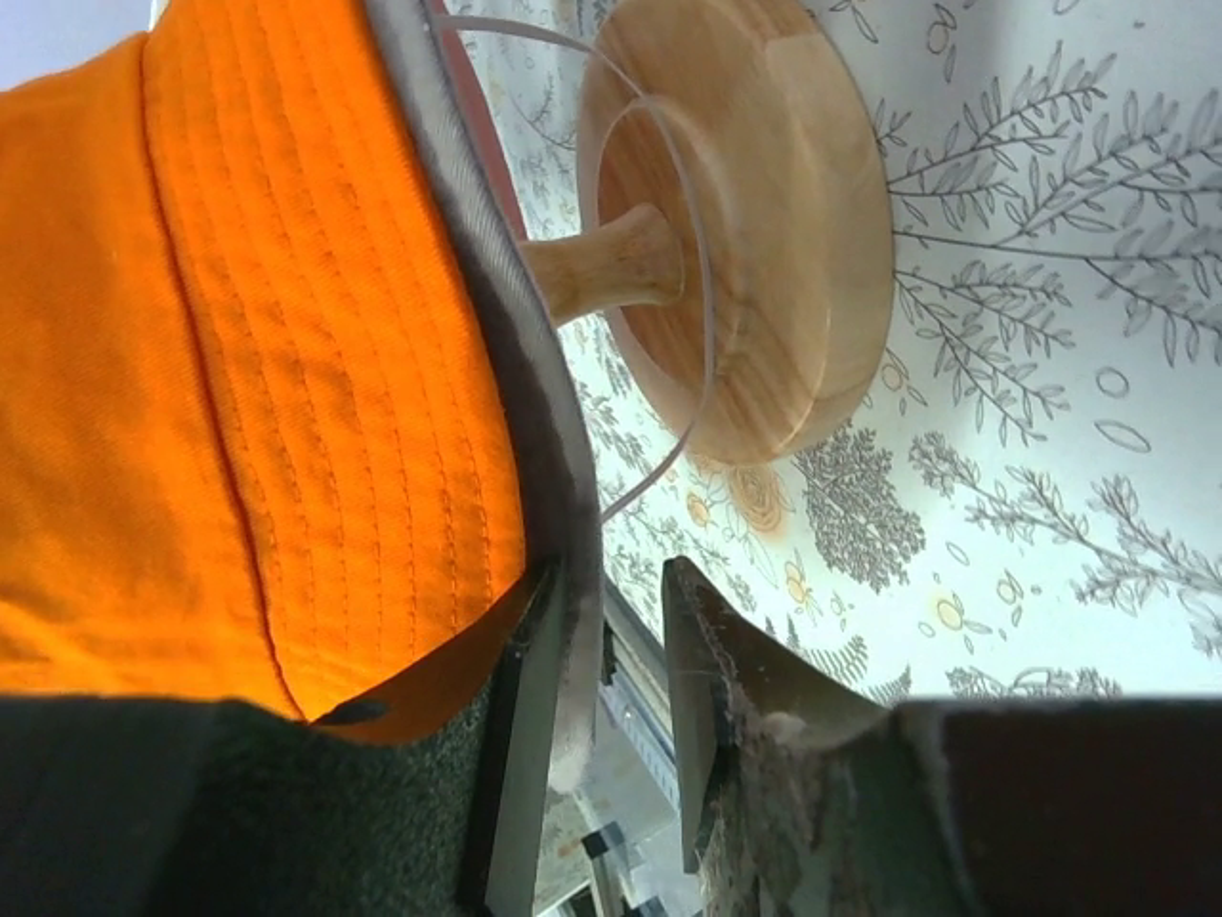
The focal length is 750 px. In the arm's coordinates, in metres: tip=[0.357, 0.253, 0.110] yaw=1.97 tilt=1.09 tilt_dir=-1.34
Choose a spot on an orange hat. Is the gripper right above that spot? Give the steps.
Orange hat: at (260, 505)
Going straight down, the gripper lands at: (981, 415)
Offset right in the picture ≈ -0.033 m
Offset up in the picture ≈ 0.015 m (as if seen from straight overhead; perspective puts the point's pixel below the landing spot)
Picture right, in the arm's axes = (cos(yaw), sin(yaw)) = (cos(1.97), sin(1.97)) = (-0.389, 0.921)
Picture up, in the arm's axes = (-sin(yaw), cos(yaw)) = (-0.921, -0.389)
Move = offset right · picture right + offset up · picture up = -0.033 · (-0.389, 0.921) + 0.015 · (-0.921, -0.389) = (-0.001, -0.036) m
New position = tip + move = (0.357, 0.253) + (-0.001, -0.036) = (0.356, 0.217) m
Length of the move = √((-0.001)² + (-0.036)²) = 0.036 m
Lined up (within 0.02 m)? 0.036 ≥ 0.02, so no
